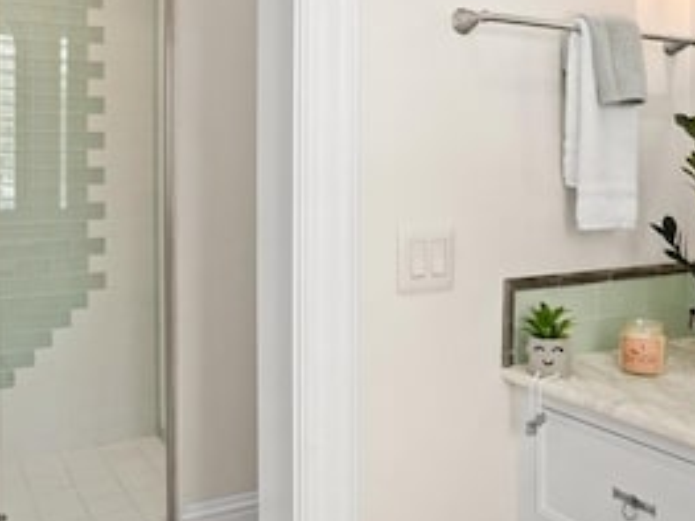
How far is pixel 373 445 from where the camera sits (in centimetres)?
152

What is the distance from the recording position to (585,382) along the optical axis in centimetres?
152

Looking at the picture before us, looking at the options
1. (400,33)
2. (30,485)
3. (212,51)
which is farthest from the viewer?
(30,485)

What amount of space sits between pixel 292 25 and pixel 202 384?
1470 millimetres

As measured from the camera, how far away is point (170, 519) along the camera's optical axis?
8.69 ft

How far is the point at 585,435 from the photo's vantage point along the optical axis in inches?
58.9

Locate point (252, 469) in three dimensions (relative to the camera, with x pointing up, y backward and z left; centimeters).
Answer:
(-67, -267, 30)

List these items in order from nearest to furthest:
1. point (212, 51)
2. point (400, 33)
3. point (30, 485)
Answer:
point (400, 33), point (212, 51), point (30, 485)

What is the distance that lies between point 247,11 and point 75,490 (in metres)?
1.77

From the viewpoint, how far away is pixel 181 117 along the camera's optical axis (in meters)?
2.43

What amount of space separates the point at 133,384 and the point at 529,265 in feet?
6.37

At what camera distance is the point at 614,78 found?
5.09ft

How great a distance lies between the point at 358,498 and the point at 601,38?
40.7 inches

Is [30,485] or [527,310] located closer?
[527,310]

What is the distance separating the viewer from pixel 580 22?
1548mm

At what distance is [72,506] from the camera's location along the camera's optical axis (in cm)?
280

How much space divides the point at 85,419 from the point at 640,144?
234cm

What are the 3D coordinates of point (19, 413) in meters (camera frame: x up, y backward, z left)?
(-0.55, -3.07, 1.22)

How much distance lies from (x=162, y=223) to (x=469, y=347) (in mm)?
1676

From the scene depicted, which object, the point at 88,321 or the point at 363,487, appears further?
the point at 88,321

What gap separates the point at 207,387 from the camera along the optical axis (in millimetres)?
2560

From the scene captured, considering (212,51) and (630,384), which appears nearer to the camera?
(630,384)

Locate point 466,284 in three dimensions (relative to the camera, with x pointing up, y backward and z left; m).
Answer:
(-0.04, -1.58, -0.24)
